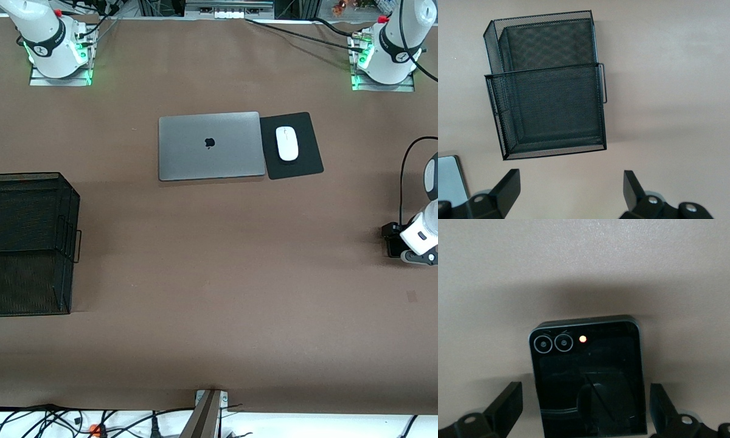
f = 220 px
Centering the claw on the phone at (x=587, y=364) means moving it 0.3 cm right and 2.9 cm up.
